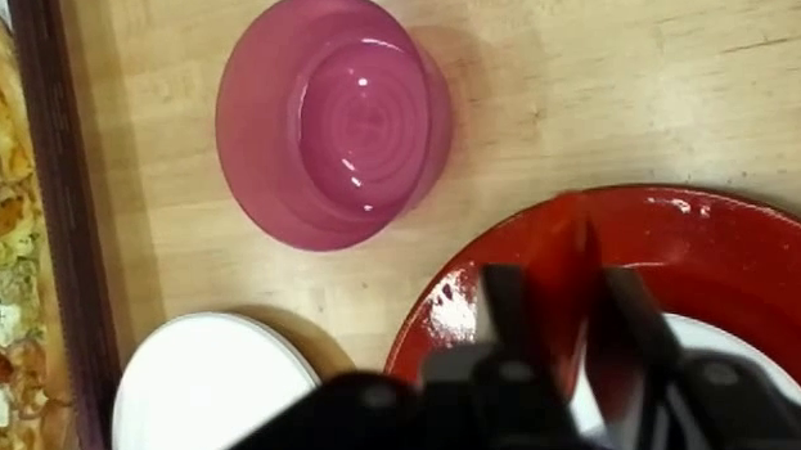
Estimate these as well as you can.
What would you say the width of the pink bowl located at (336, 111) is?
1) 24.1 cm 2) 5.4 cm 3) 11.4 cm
3
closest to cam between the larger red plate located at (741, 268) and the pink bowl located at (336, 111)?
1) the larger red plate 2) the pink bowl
1
